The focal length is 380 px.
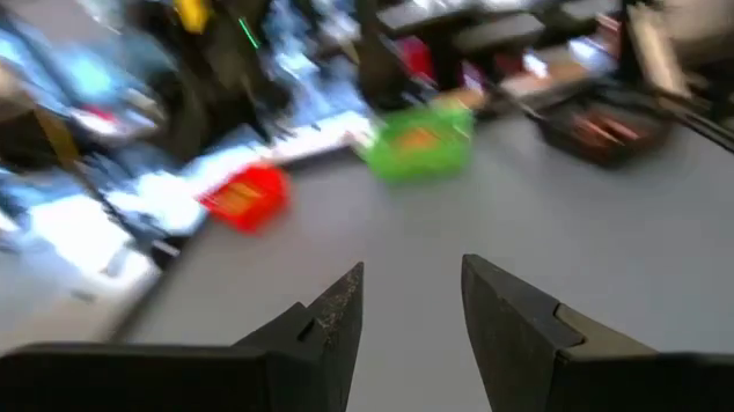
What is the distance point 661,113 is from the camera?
43.2 centimetres

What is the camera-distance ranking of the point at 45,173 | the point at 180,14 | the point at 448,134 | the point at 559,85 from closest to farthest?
the point at 180,14
the point at 448,134
the point at 559,85
the point at 45,173

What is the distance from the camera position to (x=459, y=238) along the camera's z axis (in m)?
0.426

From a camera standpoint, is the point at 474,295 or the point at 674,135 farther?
the point at 674,135

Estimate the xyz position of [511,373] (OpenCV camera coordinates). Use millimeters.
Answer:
(28, 33, 73)

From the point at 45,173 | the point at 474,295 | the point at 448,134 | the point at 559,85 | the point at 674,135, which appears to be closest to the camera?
the point at 474,295

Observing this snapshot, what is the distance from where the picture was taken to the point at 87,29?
9.347 ft

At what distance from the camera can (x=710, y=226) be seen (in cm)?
33.1

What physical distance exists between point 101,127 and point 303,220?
84.75 inches

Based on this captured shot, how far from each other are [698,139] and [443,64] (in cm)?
60.4

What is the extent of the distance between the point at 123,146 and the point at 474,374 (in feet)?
7.632

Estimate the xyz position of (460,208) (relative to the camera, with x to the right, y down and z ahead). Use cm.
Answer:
(11.7, 0.4, 47.0)

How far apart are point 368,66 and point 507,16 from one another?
491 millimetres

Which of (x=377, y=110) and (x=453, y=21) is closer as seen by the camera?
(x=377, y=110)

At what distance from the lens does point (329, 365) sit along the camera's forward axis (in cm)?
6.6

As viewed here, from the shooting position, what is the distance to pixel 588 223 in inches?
14.99

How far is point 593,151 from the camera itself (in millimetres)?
433

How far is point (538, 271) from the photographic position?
0.352 meters

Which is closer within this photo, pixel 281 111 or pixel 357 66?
pixel 281 111

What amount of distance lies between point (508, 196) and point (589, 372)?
434 millimetres

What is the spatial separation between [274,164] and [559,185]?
1.713ft

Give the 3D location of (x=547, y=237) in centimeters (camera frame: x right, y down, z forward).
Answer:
(18.5, 3.3, 38.3)

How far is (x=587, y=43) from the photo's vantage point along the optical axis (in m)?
0.751
